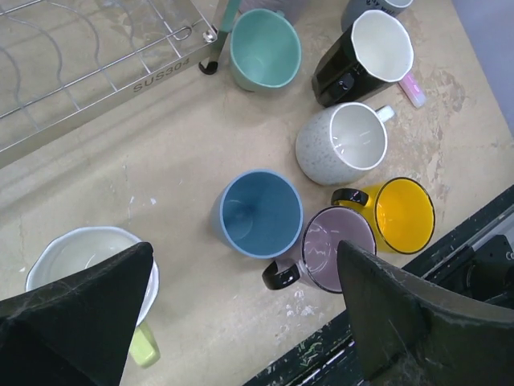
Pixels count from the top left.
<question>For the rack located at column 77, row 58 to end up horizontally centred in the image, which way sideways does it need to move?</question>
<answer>right</answer>
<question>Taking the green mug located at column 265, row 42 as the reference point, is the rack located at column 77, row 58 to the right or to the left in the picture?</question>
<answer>left</answer>
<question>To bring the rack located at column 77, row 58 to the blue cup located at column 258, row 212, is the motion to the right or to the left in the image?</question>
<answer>right</answer>
